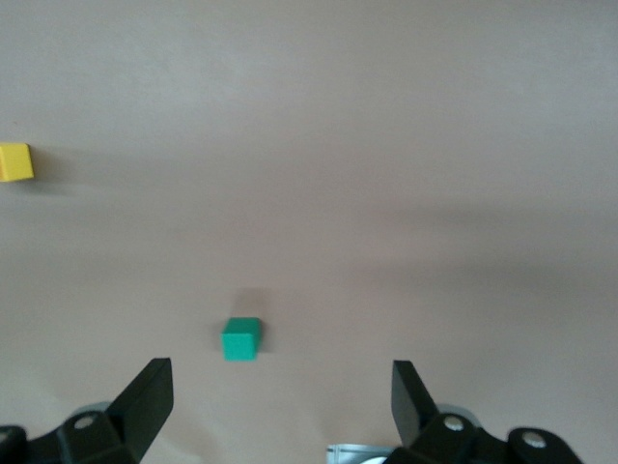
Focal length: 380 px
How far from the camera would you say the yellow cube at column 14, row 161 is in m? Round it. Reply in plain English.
In this image, the depth of the yellow cube at column 14, row 161 is roughly 0.53 m.
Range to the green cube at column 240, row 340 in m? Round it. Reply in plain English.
The green cube at column 240, row 340 has a depth from the camera of 0.57 m.
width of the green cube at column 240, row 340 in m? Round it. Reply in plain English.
The true width of the green cube at column 240, row 340 is 0.06 m.
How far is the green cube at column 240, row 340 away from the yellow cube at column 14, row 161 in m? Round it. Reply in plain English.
Straight-line distance, the green cube at column 240, row 340 to the yellow cube at column 14, row 161: 0.41 m.
